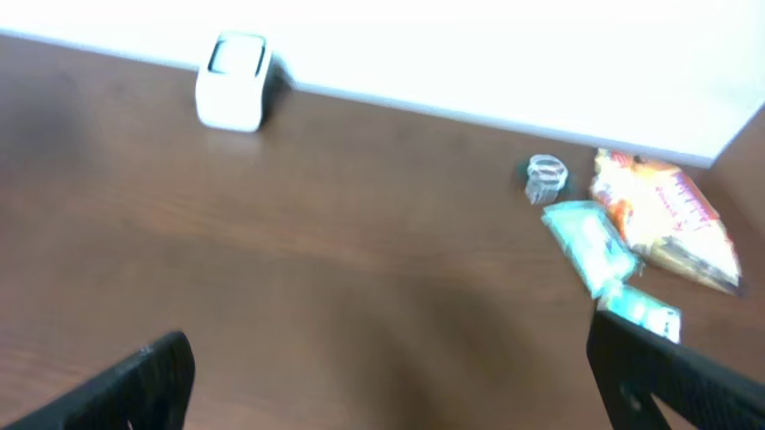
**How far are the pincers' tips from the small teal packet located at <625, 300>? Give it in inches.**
16.4 in

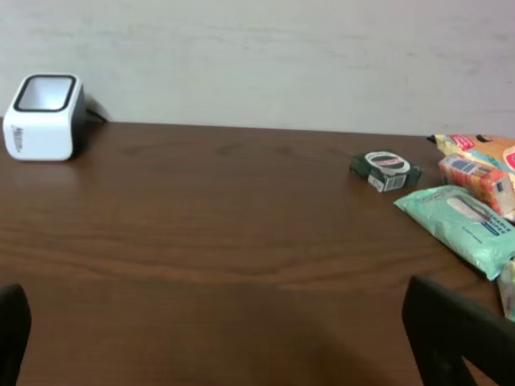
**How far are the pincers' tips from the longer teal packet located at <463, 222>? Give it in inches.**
14.5 in

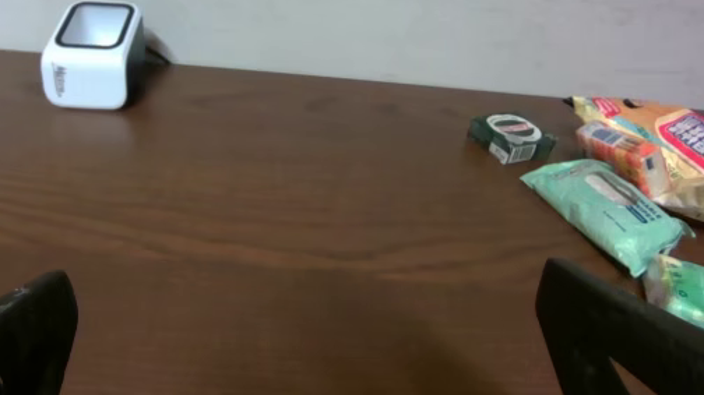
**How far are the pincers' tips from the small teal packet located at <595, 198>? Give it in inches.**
14.7 in

